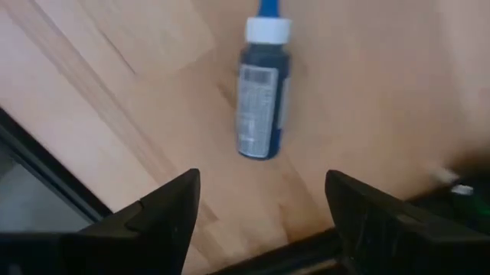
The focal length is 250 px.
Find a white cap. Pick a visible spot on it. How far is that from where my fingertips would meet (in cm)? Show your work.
Where the fingertips would meet: pixel (268, 178), depth ≈ 10.9 cm
White cap: pixel (268, 29), depth ≈ 13.7 cm
Forward = object depth - fingertip depth = 13.7 - 10.9 = 2.8 cm
Right of the fingertips ≈ 0.3 cm
Down from the fingertips ≈ -7.8 cm
Total distance = √(forward² + right² + down²) = √(2.8² + 0.3² + (-7.8)²) = 8.3 cm
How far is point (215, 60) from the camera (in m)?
0.176
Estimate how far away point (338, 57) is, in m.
0.171
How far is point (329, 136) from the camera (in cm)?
19.8
